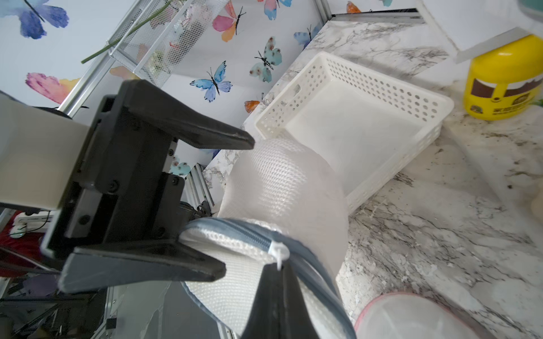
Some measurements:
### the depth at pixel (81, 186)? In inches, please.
Somewhere near 4.0 in.

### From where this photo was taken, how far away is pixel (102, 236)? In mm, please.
About 113 mm.

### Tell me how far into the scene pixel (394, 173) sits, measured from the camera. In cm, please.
Estimated at 33.2 cm.

